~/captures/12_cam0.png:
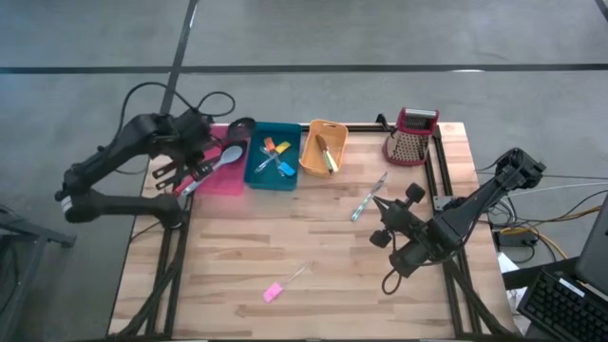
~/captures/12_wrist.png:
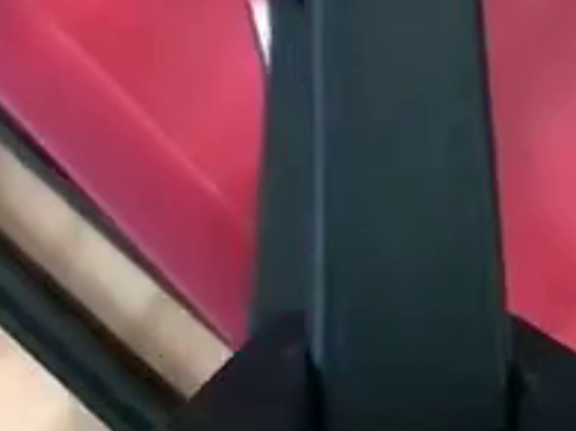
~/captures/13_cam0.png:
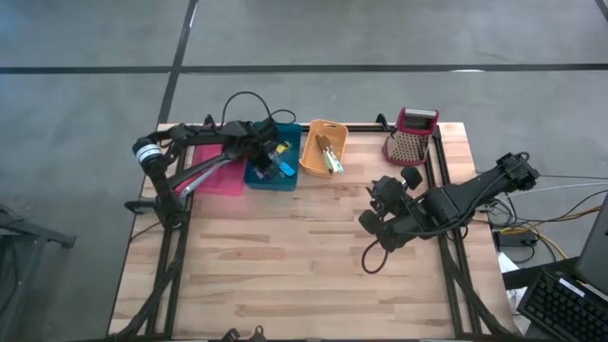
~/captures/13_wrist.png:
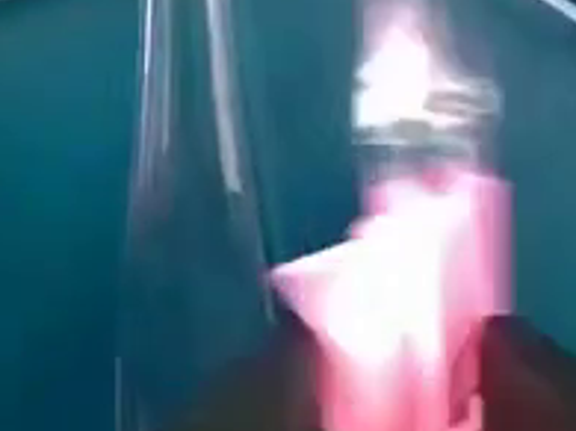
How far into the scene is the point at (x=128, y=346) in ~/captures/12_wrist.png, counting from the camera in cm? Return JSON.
{"estimate_cm": 36.6}
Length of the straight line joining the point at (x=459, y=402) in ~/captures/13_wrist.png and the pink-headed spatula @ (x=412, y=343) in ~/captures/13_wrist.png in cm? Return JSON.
{"estimate_cm": 1.0}
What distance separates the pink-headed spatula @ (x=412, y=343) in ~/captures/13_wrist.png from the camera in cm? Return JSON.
{"estimate_cm": 11.0}
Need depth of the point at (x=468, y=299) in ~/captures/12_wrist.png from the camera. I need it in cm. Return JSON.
{"estimate_cm": 8.6}
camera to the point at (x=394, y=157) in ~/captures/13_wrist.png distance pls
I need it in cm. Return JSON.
{"estimate_cm": 11.5}
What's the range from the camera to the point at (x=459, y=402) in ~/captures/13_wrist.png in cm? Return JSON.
{"estimate_cm": 11.4}
